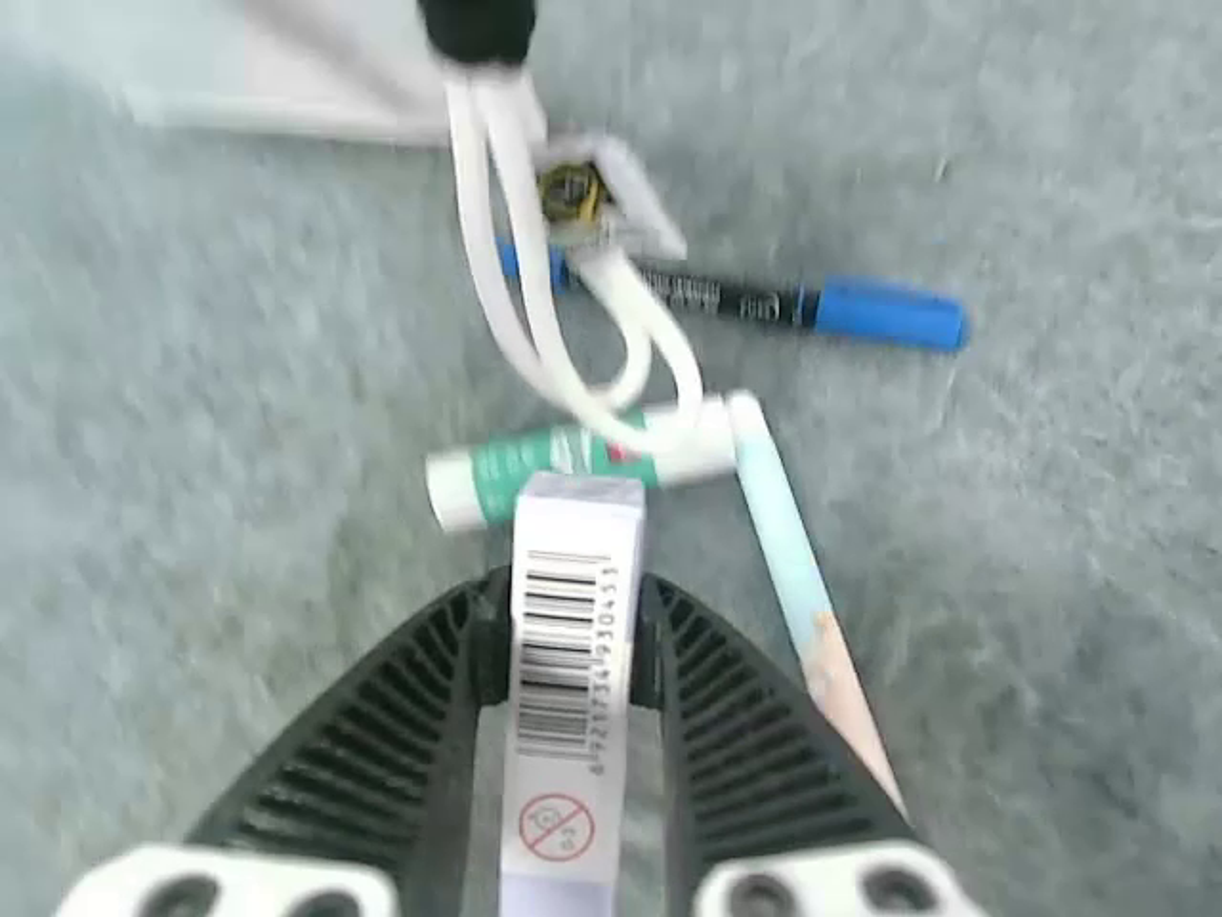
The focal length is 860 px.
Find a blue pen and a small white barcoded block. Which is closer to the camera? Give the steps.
Blue pen: pixel (764, 304), depth: about 24.1 cm
Small white barcoded block: pixel (564, 660), depth: about 12.3 cm
Depths: 12.3 < 24.1
Answer: small white barcoded block
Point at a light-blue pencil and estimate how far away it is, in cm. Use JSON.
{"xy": [800, 602], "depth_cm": 21.7}
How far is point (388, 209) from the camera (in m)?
0.272
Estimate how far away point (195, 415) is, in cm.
25.7
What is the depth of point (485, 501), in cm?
23.1
